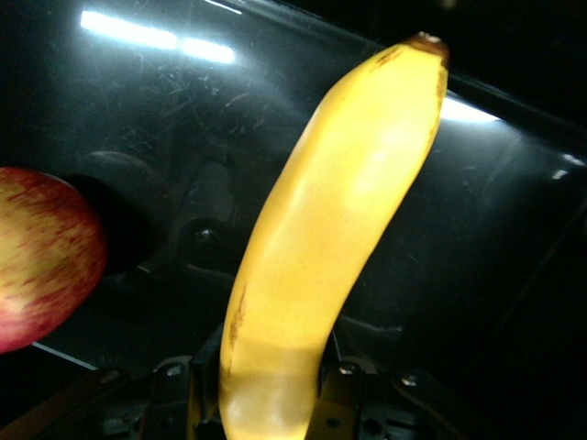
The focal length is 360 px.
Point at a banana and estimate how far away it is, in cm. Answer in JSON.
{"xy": [359, 153], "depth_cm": 10.4}
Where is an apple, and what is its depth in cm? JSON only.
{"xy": [53, 249], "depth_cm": 13.5}
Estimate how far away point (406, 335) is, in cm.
17.8
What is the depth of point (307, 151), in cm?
11.3
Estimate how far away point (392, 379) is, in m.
0.11
